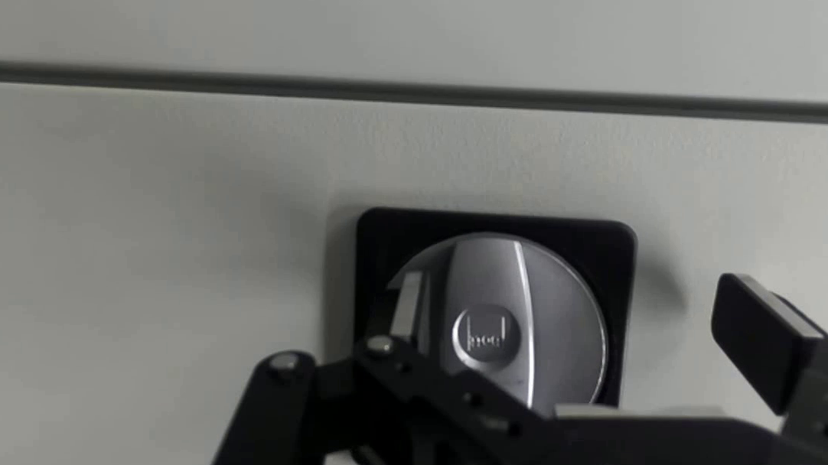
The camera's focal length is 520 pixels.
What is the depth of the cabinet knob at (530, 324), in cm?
16.2
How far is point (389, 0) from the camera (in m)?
0.165
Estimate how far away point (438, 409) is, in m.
0.090
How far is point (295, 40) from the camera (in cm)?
16.8
